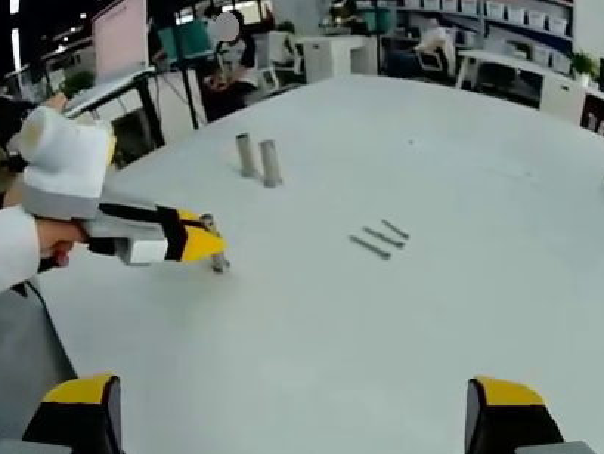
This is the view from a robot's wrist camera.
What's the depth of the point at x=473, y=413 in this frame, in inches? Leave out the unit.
3.2
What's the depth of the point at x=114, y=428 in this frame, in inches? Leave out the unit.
2.8
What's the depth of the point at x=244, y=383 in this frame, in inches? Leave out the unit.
8.3
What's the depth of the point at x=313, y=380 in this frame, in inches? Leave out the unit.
8.2
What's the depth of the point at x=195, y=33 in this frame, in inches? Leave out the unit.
61.6
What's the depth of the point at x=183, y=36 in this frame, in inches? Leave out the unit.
61.4
